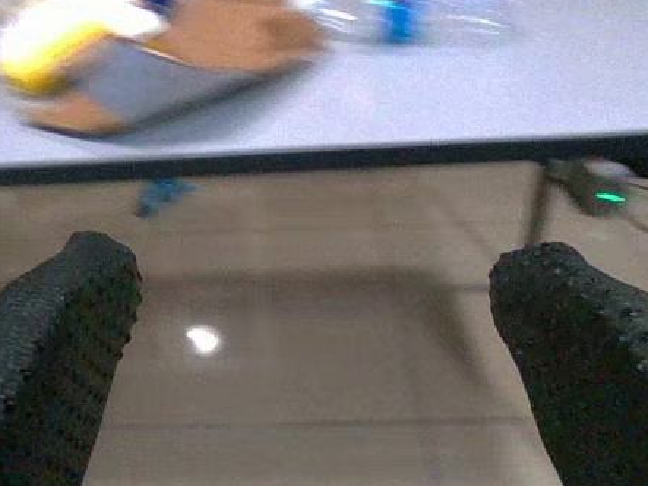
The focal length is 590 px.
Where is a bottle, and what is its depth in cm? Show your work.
Position in the image: (398, 6)
Edges: (294, 4), (512, 9)
Size in the image = √((512 - 294)² + (9 - 4)²) = 218 px
Actual size ≈ 15.4 cm
Distance from the camera = focal length · actual size / size in the image = 590 · 15.4 / 218 = 41.7 cm
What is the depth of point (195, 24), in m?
0.48
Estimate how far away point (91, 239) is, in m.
0.09
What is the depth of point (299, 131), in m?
0.34
